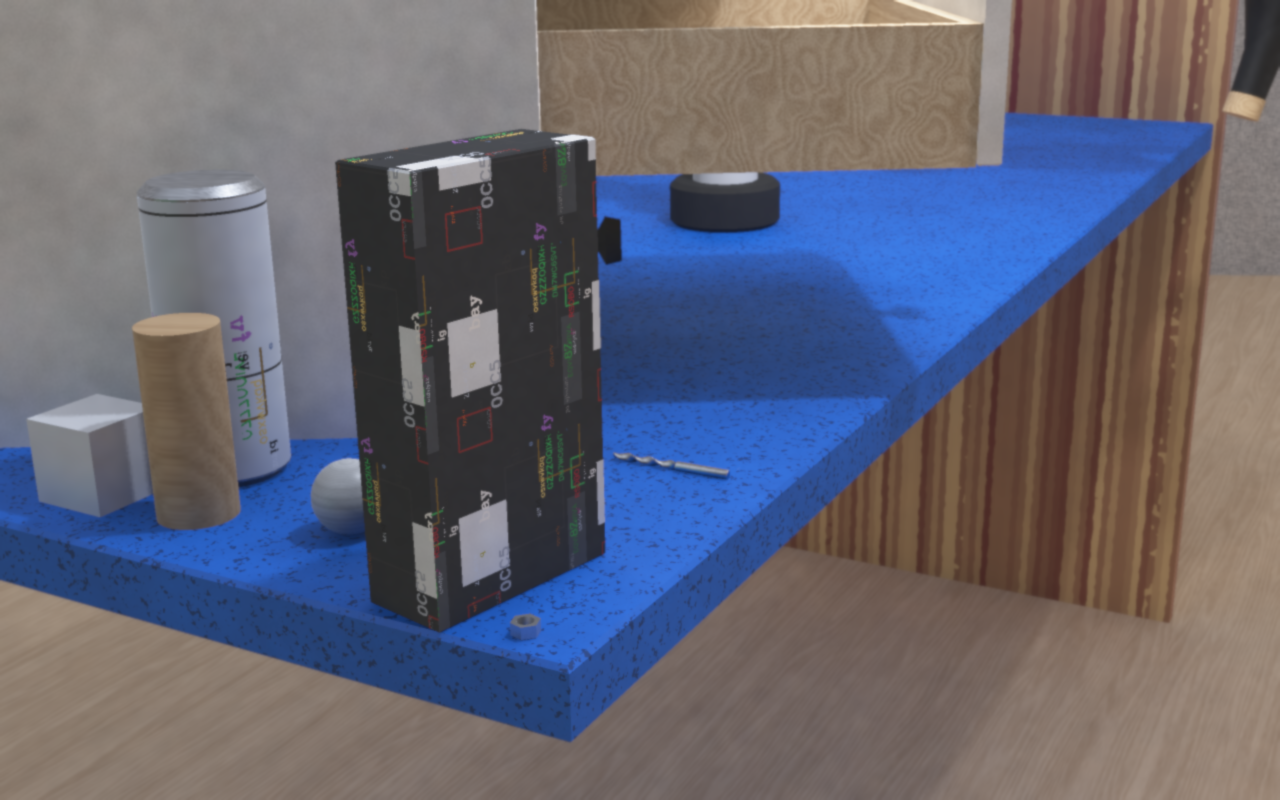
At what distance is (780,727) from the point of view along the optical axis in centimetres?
161.2

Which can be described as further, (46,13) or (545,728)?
(46,13)

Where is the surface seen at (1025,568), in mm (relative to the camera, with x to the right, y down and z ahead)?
(489, 214, 1897)

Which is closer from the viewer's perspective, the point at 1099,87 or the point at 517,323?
the point at 517,323

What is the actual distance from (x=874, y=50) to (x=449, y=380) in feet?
1.000

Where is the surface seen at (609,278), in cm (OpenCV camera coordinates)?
(-2.1, -8.3, 101.6)

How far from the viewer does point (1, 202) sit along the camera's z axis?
2.230 ft

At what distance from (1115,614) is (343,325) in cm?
139.1

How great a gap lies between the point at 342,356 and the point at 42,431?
0.455 ft

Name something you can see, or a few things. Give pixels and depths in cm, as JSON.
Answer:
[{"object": "nut", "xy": [525, 626], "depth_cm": 52.1}, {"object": "cube", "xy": [91, 455], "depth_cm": 62.5}]

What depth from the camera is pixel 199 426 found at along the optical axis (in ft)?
1.993

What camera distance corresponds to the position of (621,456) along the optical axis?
2.248 feet

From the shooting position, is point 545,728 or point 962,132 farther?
point 962,132

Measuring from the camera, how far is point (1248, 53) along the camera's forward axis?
1.234 m

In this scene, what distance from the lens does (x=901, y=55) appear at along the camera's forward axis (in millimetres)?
702

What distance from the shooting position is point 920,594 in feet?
6.273

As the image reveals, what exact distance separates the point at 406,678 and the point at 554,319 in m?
0.141

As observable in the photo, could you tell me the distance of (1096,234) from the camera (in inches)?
45.97
